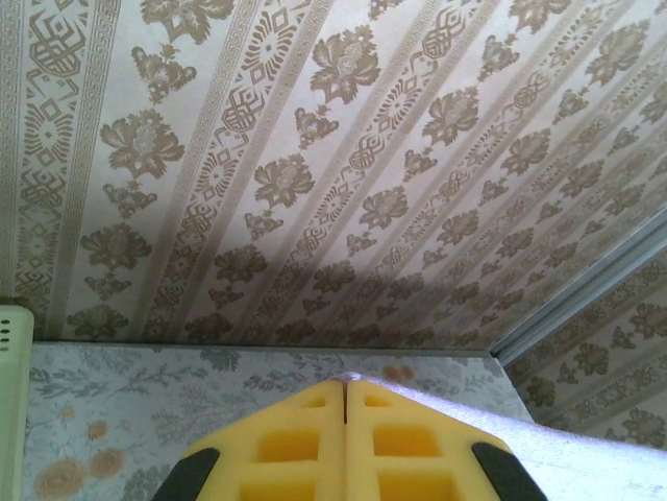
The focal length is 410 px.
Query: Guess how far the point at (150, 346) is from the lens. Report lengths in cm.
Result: It's 54.9 cm away.
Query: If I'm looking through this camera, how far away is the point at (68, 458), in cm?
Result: It's 41.8 cm away.
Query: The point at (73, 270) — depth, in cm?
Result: Its depth is about 44.1 cm.
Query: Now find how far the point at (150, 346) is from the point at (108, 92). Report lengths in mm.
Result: About 349 mm, straight-line.
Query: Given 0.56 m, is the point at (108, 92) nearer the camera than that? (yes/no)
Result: Yes.
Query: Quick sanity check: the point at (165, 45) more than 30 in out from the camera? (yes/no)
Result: No.
